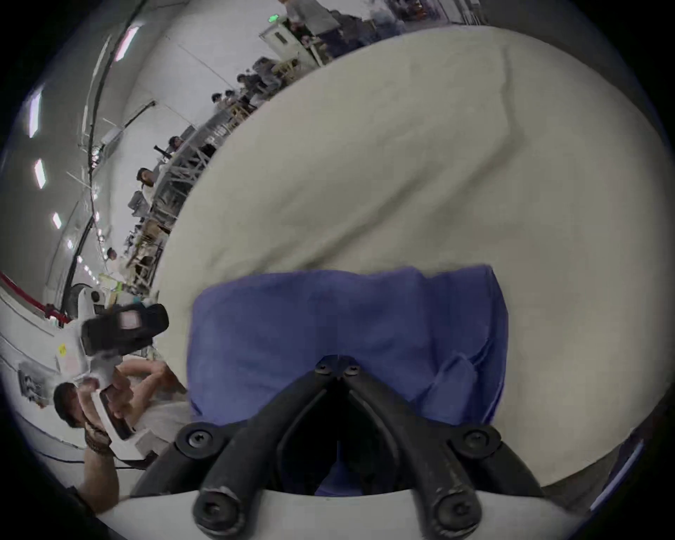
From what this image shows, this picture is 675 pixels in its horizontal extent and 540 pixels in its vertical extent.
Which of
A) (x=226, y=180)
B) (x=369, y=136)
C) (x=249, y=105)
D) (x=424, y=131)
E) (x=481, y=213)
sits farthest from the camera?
(x=249, y=105)

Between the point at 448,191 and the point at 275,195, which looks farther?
the point at 275,195

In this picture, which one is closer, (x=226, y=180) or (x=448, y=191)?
(x=448, y=191)

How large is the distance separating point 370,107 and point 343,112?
0.190 ft

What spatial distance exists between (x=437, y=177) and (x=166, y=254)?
104.2 cm

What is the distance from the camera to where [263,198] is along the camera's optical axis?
291 millimetres

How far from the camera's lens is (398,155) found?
177 mm

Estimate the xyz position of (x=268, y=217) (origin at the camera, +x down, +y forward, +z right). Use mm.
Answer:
(-73, 259, -95)

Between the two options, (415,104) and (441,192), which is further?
(415,104)

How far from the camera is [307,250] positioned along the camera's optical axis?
19.2cm

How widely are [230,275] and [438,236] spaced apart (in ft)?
0.869

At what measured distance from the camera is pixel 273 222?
247 mm

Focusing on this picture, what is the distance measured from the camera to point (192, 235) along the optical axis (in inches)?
19.08

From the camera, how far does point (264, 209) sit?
27.5cm

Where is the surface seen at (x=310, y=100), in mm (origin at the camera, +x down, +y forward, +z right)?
(-479, 426, -75)

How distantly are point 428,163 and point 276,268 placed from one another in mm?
186

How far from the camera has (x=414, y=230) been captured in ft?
0.461

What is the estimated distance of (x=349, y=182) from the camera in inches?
7.78

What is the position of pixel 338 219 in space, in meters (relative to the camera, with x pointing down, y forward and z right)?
(-0.049, 0.186, 0.001)

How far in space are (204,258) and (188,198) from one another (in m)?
0.874

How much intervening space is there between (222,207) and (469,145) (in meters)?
0.474

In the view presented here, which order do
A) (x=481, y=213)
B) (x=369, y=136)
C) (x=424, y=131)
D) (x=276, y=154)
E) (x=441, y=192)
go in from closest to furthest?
(x=481, y=213), (x=441, y=192), (x=424, y=131), (x=369, y=136), (x=276, y=154)

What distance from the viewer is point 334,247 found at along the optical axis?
17.6 centimetres
